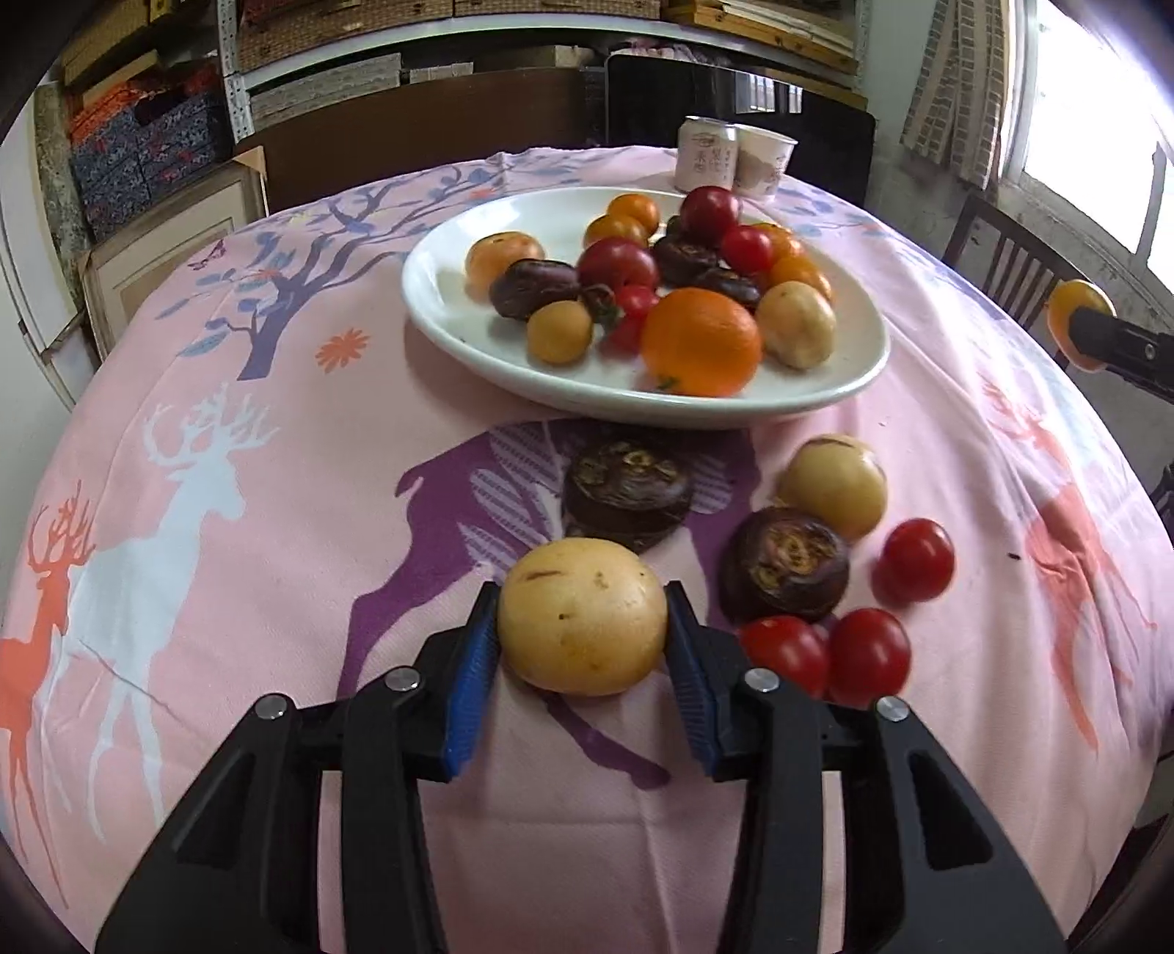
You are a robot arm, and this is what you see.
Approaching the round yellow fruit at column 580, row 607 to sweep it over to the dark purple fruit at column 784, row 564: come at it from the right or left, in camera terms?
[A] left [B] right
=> A
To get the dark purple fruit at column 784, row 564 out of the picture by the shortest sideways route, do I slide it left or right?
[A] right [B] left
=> A
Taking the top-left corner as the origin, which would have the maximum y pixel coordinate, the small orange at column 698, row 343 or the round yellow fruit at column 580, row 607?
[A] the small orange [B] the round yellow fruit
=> B
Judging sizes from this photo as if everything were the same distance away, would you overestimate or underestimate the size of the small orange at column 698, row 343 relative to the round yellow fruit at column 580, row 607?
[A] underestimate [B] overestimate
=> A
